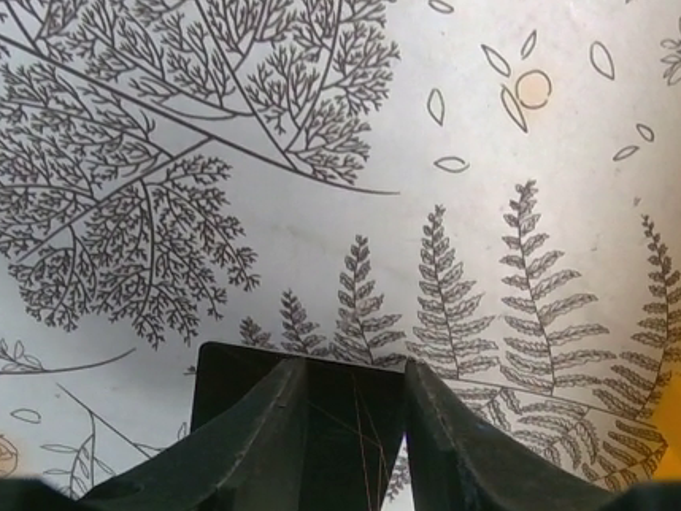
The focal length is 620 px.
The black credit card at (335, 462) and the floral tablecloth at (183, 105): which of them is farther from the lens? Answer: the black credit card
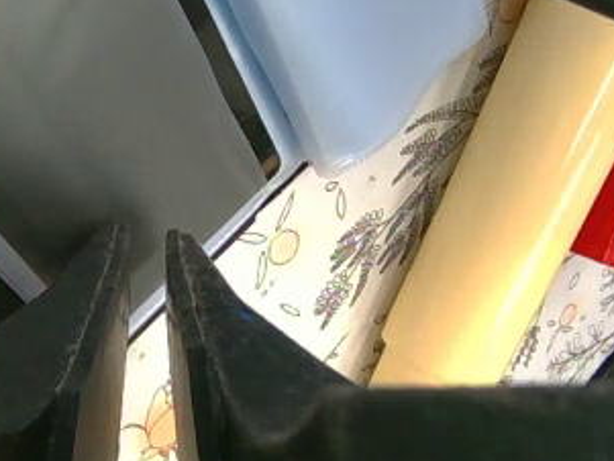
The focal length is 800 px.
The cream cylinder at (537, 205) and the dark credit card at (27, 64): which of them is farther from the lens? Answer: the cream cylinder
